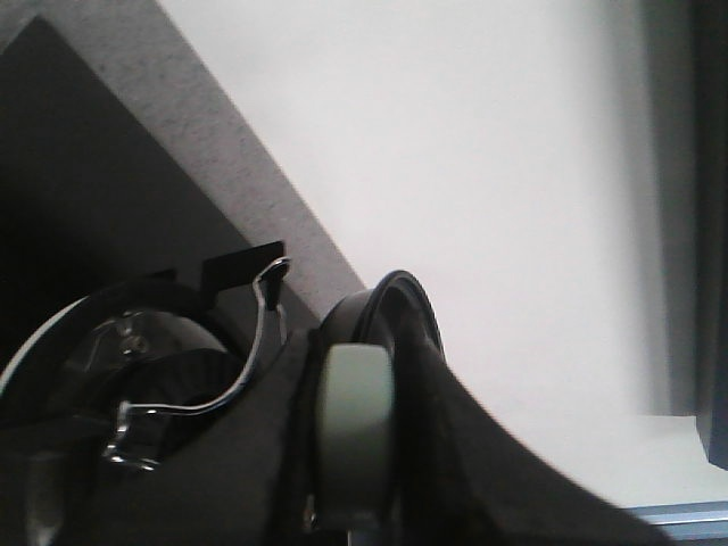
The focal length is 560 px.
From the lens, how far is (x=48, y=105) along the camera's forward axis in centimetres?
26.2

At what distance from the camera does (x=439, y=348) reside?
21.8 centimetres

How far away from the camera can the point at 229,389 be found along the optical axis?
0.226 meters

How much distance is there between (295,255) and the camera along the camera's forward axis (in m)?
0.467

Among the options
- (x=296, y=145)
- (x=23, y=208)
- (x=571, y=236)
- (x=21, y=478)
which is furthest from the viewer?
(x=571, y=236)

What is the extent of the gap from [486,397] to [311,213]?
1.319 feet

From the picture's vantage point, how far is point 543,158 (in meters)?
0.444

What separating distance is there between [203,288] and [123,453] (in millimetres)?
127

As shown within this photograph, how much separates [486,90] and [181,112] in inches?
8.31

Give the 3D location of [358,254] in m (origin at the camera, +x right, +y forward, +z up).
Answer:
(-0.006, 0.548, -0.006)

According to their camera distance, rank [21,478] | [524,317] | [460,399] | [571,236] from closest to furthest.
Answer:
[460,399] → [21,478] → [571,236] → [524,317]

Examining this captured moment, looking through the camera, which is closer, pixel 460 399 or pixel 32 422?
pixel 460 399

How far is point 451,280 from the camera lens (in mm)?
570

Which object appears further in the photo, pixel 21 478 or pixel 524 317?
pixel 524 317

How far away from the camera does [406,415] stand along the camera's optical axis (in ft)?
0.327

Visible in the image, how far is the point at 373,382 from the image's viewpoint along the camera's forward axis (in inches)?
3.95

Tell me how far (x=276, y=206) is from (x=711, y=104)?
1.042 feet

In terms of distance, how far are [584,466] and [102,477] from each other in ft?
2.984

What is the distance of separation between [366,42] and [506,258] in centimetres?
25.8

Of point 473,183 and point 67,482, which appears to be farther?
point 473,183

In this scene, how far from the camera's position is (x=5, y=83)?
244 mm

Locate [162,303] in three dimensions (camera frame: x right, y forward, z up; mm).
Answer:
(-97, 267, -26)

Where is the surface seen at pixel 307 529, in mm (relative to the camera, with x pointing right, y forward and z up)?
(-9, 86, -43)
